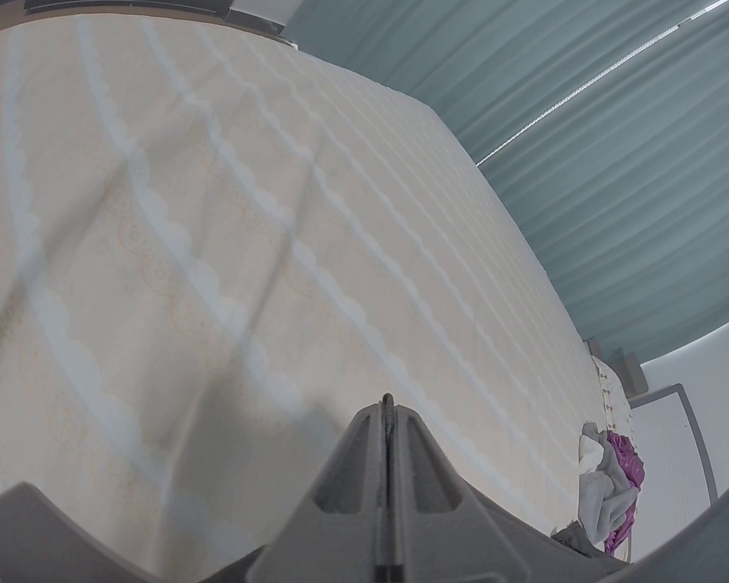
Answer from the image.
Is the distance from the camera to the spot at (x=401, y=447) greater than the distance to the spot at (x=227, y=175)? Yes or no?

No

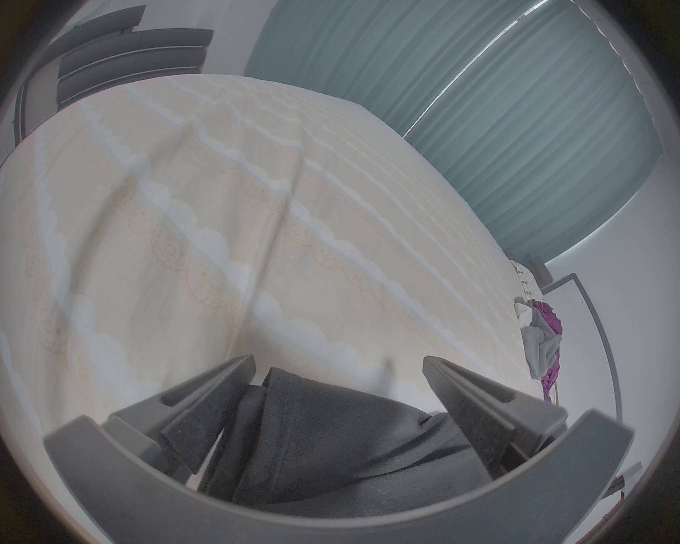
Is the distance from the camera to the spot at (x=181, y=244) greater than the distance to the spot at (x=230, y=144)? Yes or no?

No

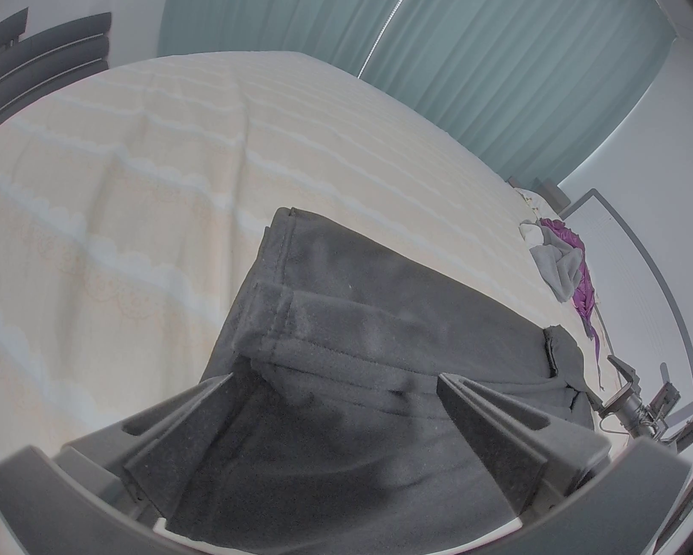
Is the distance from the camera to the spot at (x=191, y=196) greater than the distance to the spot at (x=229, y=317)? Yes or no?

Yes

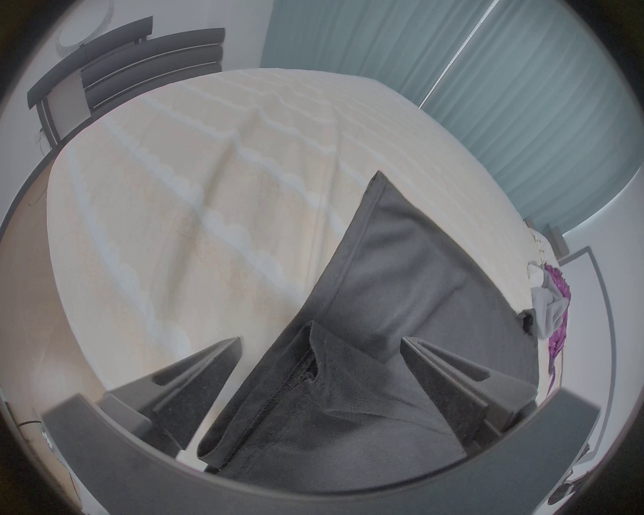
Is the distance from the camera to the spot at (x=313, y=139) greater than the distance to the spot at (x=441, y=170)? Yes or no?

No

